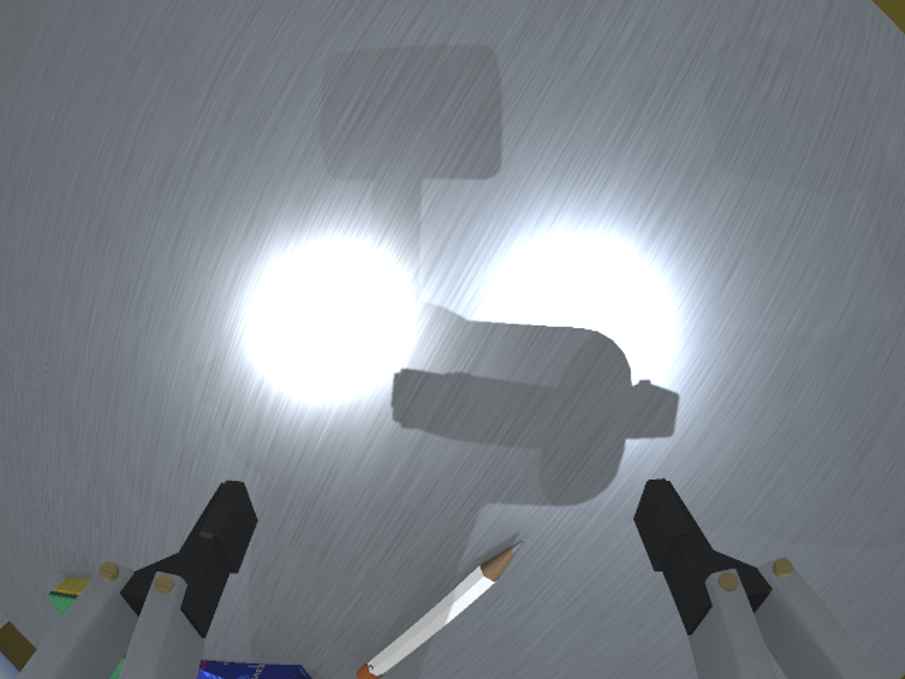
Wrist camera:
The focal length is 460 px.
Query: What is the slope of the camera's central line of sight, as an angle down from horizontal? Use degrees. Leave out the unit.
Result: 76
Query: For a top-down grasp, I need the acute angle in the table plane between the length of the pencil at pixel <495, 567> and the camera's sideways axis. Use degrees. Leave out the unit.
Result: 55
